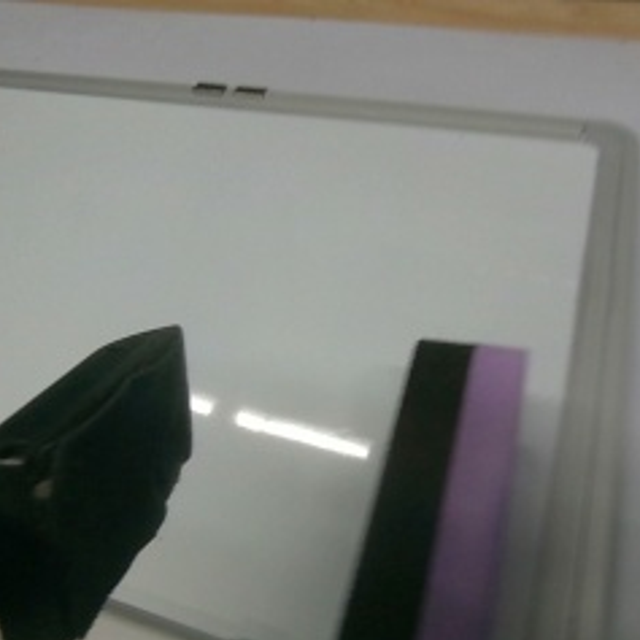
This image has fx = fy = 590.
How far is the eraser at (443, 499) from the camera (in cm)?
12.6
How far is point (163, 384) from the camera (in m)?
0.079
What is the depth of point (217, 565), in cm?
17.0
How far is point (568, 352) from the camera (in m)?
0.203
